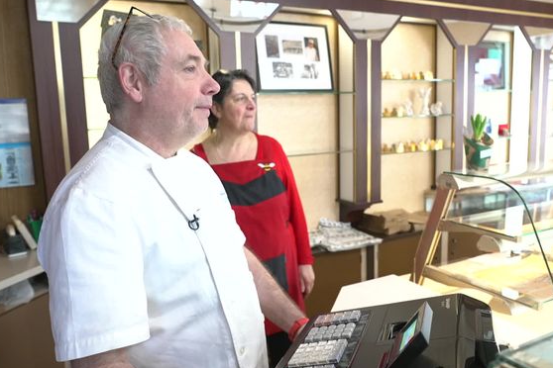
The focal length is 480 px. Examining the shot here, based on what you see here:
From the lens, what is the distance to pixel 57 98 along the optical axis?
2.26 meters

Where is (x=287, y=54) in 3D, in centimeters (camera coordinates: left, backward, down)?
(-7, -312, -84)

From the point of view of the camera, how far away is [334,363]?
2.82 ft

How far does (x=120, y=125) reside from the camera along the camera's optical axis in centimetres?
104

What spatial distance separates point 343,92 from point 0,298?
2325 mm

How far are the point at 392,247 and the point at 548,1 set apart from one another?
2.82 metres

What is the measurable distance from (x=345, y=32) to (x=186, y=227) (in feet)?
7.84

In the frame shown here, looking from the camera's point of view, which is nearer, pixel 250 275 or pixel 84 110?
pixel 250 275

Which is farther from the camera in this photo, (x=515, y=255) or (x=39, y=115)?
(x=39, y=115)

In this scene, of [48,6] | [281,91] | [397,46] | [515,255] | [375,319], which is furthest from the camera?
[397,46]

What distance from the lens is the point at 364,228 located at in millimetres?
3515

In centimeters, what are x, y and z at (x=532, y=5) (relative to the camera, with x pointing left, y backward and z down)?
(-200, -371, -140)

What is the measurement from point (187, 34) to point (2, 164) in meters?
1.74

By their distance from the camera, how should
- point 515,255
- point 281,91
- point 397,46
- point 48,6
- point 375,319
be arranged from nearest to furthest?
point 375,319, point 515,255, point 48,6, point 281,91, point 397,46

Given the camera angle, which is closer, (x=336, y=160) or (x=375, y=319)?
(x=375, y=319)

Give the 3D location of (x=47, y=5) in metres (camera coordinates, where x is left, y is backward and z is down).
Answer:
(1.03, -2.18, -0.81)

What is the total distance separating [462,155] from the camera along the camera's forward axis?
3.71 meters

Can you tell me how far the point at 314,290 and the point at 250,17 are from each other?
5.56 ft

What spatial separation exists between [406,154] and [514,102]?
1.17 m

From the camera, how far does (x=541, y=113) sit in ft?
13.3

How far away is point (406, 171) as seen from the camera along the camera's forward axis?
3.86 meters

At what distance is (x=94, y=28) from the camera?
264 centimetres

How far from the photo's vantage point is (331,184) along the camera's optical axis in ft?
11.5
